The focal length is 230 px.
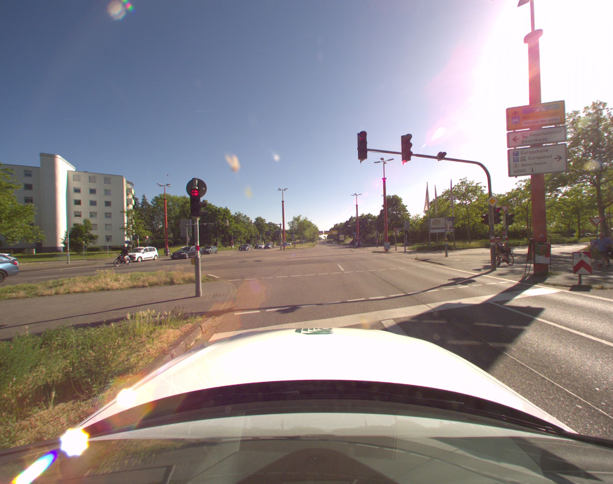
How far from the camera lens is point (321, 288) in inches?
299

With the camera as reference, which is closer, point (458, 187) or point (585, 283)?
point (585, 283)

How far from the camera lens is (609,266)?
38.5ft

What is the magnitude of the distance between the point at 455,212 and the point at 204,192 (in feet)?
138

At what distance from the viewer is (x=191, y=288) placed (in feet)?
26.9

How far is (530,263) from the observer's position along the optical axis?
1018 cm

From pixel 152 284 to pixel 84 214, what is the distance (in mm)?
64616

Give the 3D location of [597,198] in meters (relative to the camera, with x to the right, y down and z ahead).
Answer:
(27.33, -3.95, 21.85)

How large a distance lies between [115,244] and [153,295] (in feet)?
213

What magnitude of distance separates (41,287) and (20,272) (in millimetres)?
7025

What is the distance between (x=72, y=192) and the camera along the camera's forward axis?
172 ft

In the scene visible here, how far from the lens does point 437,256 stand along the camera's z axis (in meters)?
20.8

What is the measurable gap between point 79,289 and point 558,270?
784 inches

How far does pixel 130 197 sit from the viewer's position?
221 ft

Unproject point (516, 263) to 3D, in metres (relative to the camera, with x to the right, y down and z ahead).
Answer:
(12.23, 1.36, 13.63)

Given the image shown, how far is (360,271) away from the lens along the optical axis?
1192 centimetres

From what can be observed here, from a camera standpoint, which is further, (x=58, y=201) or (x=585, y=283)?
(x=58, y=201)

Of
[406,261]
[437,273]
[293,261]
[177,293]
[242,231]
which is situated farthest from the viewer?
[242,231]

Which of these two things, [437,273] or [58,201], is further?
[58,201]

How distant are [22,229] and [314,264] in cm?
5125

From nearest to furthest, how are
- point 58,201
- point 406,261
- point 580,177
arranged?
point 406,261, point 580,177, point 58,201

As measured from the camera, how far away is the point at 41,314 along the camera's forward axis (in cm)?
549

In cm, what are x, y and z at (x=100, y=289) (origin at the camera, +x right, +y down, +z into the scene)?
(-774, 178, 845)
